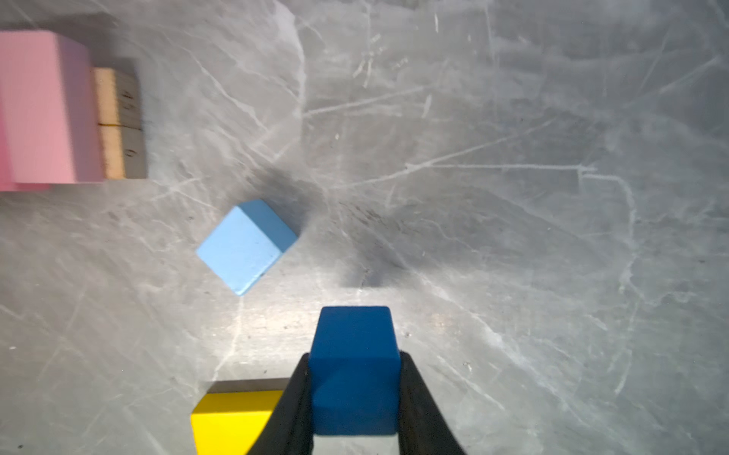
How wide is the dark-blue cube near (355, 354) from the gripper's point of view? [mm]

29 mm

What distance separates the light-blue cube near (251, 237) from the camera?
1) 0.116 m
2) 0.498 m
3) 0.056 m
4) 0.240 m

1

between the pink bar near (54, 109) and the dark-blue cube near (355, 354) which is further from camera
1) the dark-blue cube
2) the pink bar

2

